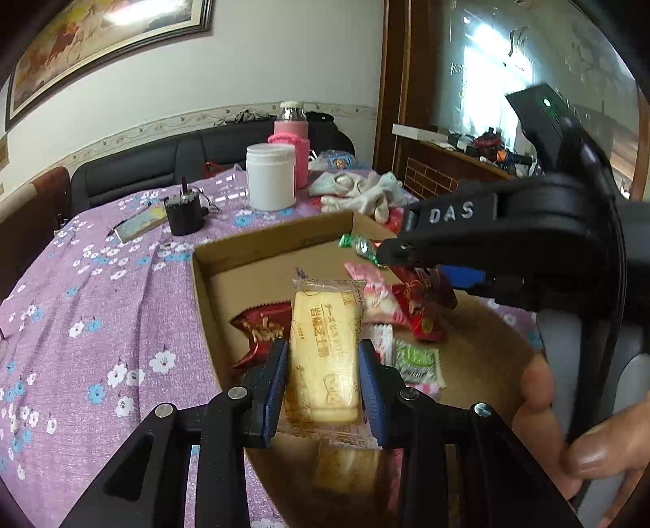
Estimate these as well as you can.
The camera sees the spot at (165, 155) at a depth of 106.9 centimeters.
In terms of distance to the camera, between the spot at (450, 271) and the spot at (130, 332) the larger belongs to the spot at (130, 332).
Of the two, the spot at (115, 321) and the spot at (418, 186), the one nearest the camera is the spot at (115, 321).
Of the spot at (463, 311) and the spot at (166, 161), the shallower in depth is the spot at (463, 311).
A straight line from the spot at (130, 332) to the spot at (166, 161) would be 132.9 centimeters long.
